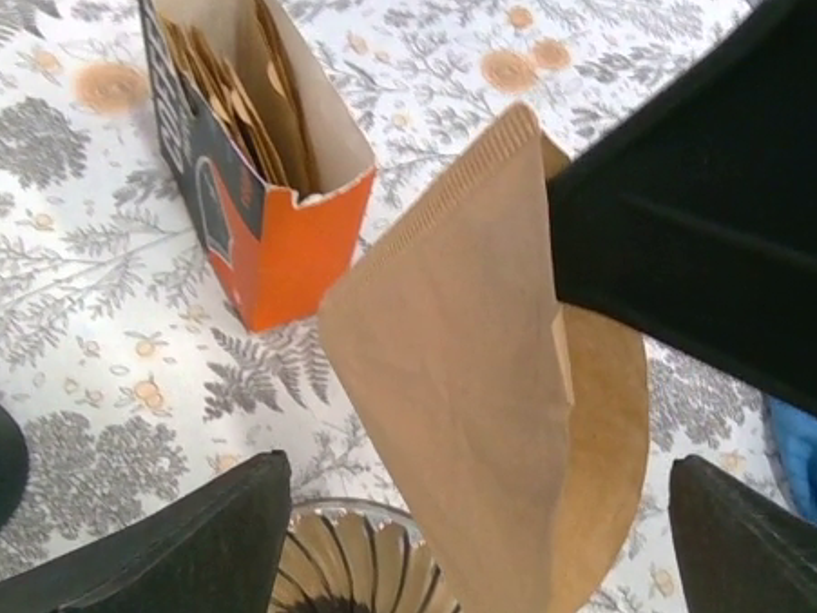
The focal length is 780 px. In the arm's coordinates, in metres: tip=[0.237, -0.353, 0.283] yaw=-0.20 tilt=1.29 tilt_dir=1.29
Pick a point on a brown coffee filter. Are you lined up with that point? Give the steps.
Brown coffee filter: pixel (491, 376)
Going straight down, the gripper lands at: (374, 592)
Error right in the image ≈ 0.005 m
Error up in the image ≈ 0.025 m
Image right, in the arm's axes = (cos(yaw), sin(yaw)) = (cos(-0.20), sin(-0.20)) = (0.980, -0.199)
Image up, in the arm's axes = (-sin(yaw), cos(yaw)) = (0.199, 0.980)
Move = error right · image right + error up · image up = 0.005 · (0.980, -0.199) + 0.025 · (0.199, 0.980) = (0.010, 0.024) m
Goal = tip + move = (0.237, -0.353) + (0.010, 0.024) = (0.247, -0.329) m
Distance to move = √(0.010² + 0.024²) = 0.026 m
Lined up (within 0.02 m)? 0.026 ≥ 0.02, so no
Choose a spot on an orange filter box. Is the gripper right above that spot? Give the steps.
Orange filter box: pixel (278, 234)
Going straight down, the gripper lands at: (374, 592)
Error right in the image ≈ -0.051 m
Error up in the image ≈ 0.157 m
Image right, in the arm's axes = (cos(yaw), sin(yaw)) = (cos(-0.20), sin(-0.20)) = (0.980, -0.199)
Image up, in the arm's axes = (-sin(yaw), cos(yaw)) = (0.199, 0.980)
Move = error right · image right + error up · image up = -0.051 · (0.980, -0.199) + 0.157 · (0.199, 0.980) = (-0.019, 0.164) m
Goal = tip + move = (0.237, -0.353) + (-0.019, 0.164) = (0.218, -0.189) m
Distance to move = √((-0.019)² + 0.164²) = 0.165 m
Lined up (within 0.02 m)? 0.165 ≥ 0.02, so no
